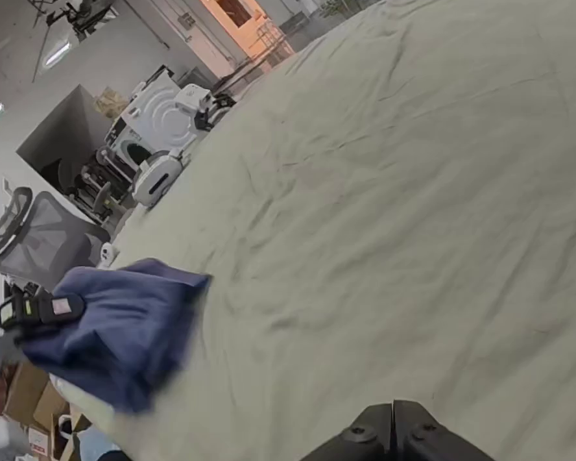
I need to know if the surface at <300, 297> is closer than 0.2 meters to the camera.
Nope.
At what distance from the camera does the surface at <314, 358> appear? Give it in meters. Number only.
0.236
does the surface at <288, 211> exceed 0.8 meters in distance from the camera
Nope.
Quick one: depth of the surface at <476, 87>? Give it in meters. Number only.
0.300
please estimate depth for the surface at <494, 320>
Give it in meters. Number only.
0.159
